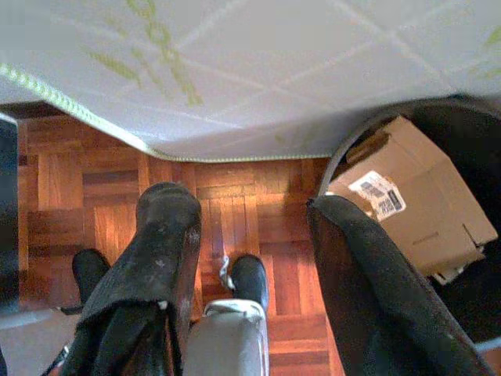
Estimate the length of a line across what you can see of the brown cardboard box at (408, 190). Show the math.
Actual span ≈ 20.3 cm
Opposite edges: (356, 147), (481, 251)
Span in pixels = √((481 − 356)² + (251 − 147)²) = 163 px
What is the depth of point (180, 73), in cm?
23.7
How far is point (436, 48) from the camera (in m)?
0.225
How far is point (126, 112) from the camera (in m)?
0.311
